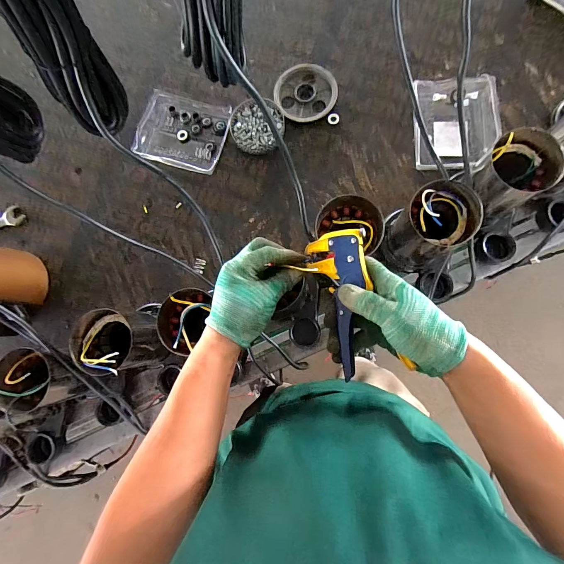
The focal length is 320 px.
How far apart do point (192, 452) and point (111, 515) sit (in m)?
0.084

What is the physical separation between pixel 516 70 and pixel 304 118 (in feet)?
1.346

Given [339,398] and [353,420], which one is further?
[339,398]

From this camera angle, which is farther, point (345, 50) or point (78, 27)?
point (345, 50)

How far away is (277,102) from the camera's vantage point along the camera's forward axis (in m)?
0.642

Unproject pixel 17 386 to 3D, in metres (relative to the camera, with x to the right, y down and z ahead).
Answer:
(-0.388, 0.153, 0.471)

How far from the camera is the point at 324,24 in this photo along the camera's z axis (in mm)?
664

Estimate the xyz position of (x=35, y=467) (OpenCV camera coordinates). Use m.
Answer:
(-0.450, 0.338, 0.587)

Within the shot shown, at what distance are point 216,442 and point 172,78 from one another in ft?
2.302

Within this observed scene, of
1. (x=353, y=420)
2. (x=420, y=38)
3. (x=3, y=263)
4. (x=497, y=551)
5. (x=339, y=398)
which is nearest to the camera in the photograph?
(x=497, y=551)

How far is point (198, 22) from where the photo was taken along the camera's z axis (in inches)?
10.40

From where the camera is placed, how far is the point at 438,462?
29.4cm

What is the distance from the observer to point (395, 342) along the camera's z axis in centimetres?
31.4

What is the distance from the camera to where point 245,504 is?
0.871ft

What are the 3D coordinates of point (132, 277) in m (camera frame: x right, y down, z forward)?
(-0.295, -0.009, 0.636)

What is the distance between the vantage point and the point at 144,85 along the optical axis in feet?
2.351

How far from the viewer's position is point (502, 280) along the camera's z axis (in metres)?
1.220

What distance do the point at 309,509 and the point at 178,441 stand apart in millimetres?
154

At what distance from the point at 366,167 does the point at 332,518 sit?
56.3cm

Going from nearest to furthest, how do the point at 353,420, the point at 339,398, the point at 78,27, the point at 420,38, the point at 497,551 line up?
the point at 497,551
the point at 78,27
the point at 353,420
the point at 339,398
the point at 420,38

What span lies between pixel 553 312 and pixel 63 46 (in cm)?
157.3

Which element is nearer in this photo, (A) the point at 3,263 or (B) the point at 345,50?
(A) the point at 3,263

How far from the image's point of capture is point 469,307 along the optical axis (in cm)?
121.9
